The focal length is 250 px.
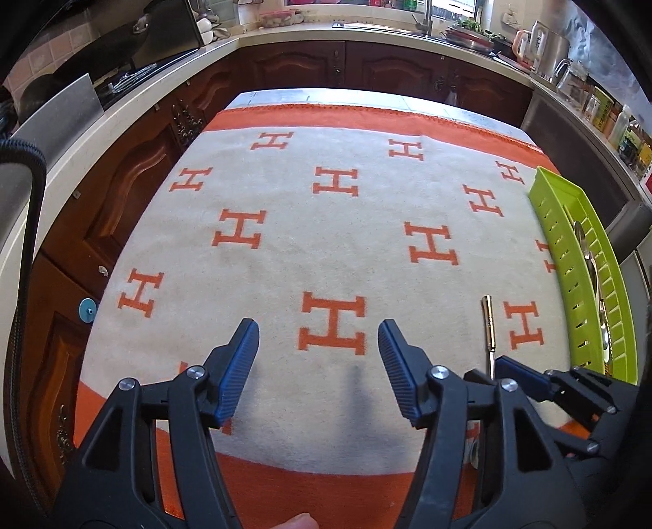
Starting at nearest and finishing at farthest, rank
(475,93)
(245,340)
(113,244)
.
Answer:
(245,340) < (113,244) < (475,93)

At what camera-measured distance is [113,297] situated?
0.183 metres

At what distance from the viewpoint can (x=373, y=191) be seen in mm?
247

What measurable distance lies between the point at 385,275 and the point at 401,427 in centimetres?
11.7

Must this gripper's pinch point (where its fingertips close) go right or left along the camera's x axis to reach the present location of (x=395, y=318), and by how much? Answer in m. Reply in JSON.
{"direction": "right", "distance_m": 0.056}

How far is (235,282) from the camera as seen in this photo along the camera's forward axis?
0.635ft

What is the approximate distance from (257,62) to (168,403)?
939 millimetres

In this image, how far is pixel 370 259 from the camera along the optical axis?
203 millimetres

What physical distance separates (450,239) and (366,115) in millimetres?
250

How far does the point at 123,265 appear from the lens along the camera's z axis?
0.204 meters

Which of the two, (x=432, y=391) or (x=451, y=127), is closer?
(x=432, y=391)

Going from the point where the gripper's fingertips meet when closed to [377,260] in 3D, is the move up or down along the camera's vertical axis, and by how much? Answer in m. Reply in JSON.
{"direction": "up", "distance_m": 0.030}

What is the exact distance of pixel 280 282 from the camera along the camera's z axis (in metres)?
0.193

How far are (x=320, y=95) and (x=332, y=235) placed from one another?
0.344m

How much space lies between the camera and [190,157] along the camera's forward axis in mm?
298

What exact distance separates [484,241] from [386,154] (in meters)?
0.157

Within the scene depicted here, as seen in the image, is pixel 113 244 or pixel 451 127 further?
pixel 451 127

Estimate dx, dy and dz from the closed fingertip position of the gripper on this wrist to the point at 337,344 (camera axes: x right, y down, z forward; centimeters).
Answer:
(1.3, 2.7, 3.5)

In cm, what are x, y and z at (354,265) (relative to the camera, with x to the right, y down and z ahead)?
(2.8, 0.8, 20.0)

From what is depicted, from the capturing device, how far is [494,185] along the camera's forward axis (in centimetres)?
26.1

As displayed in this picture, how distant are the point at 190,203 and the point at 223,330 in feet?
0.501

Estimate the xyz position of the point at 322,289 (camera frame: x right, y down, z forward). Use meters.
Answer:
(0.002, 0.026, 0.189)

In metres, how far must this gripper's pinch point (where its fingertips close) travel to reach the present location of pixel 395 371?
0.052

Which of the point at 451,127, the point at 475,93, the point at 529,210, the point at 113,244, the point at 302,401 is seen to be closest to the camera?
the point at 302,401

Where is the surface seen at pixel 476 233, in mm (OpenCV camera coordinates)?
(159, -22, 217)

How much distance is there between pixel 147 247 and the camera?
8.46 inches

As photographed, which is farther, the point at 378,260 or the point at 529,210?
the point at 529,210
